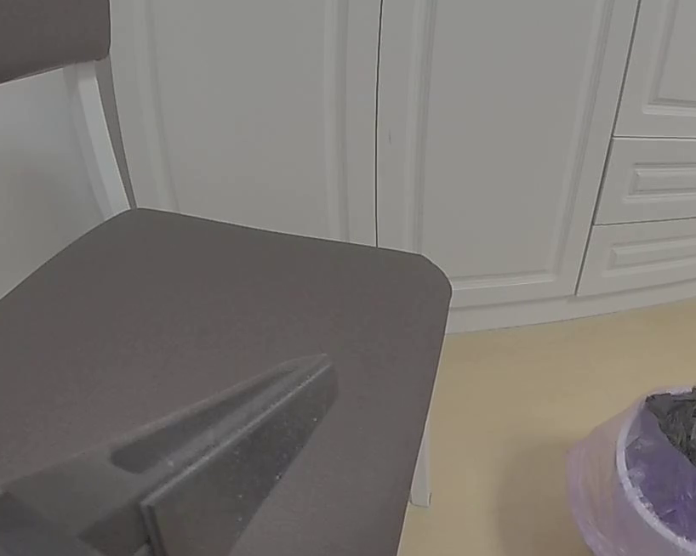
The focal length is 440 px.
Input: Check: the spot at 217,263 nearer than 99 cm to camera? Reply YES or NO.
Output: YES.
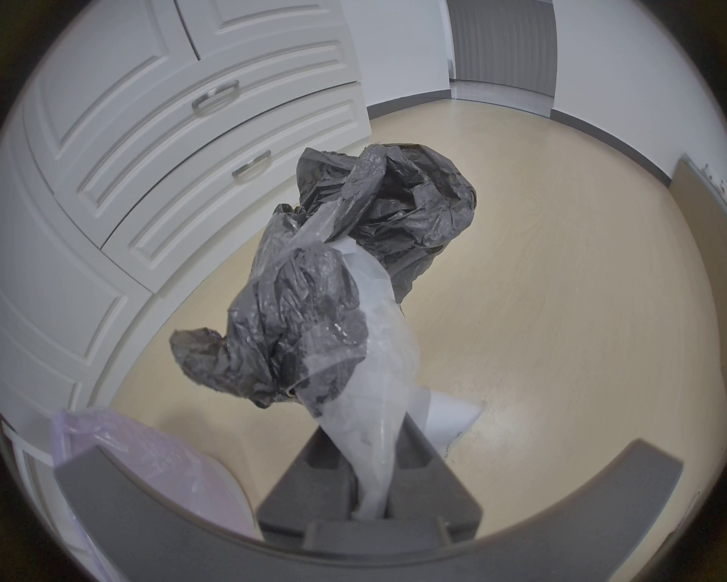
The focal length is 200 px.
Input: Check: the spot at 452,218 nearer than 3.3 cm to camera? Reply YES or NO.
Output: NO.
